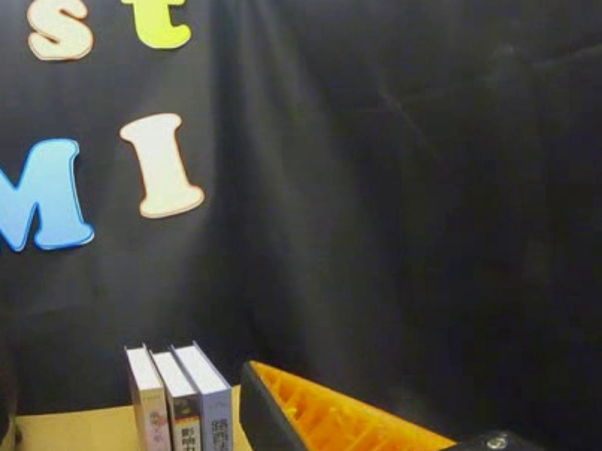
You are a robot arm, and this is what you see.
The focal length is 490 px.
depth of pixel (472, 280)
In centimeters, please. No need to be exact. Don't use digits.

eighty-one centimetres

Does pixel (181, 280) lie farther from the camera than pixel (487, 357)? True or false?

true

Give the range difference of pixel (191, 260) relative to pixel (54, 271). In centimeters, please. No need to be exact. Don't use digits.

sixteen centimetres

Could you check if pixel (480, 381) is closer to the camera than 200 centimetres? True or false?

true

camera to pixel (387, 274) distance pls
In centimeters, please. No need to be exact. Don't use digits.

ninety-nine centimetres

